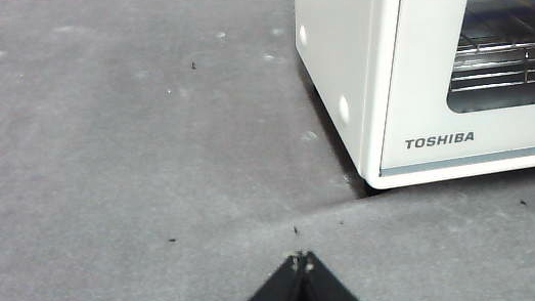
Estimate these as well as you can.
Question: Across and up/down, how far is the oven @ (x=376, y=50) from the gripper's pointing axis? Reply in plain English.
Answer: Go 0.034 meters to the right and 0.048 meters up.

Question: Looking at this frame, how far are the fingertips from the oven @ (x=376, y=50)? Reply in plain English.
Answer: I'd put it at 0.136 meters.

